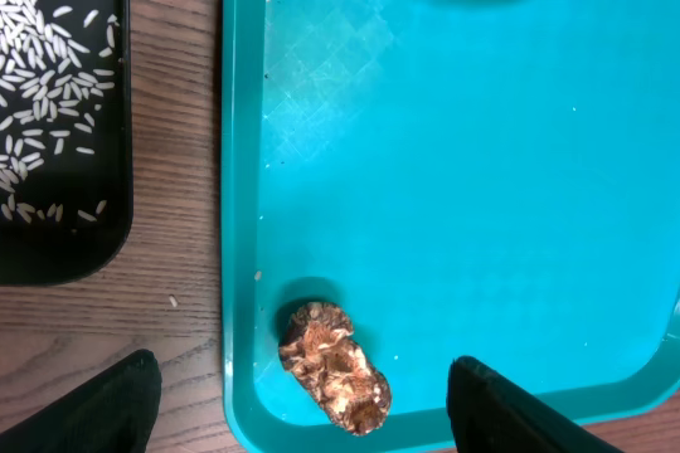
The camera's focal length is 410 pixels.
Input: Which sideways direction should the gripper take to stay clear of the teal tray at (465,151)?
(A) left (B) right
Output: (A) left
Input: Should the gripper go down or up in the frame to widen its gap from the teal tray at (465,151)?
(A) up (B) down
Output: (B) down
